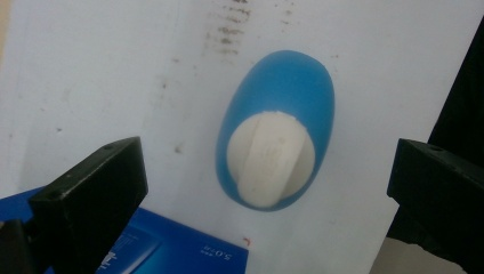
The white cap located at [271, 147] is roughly 3.3cm across.
